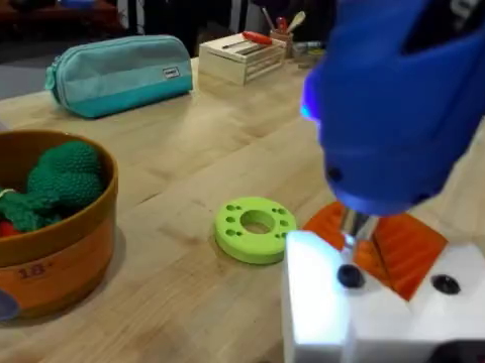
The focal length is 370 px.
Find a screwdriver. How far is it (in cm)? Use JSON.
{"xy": [403, 92], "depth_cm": 8.4}
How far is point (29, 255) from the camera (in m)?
0.23
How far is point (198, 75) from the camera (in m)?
0.69
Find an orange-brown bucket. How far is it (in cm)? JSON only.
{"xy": [101, 203], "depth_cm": 25.7}
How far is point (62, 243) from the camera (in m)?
0.24
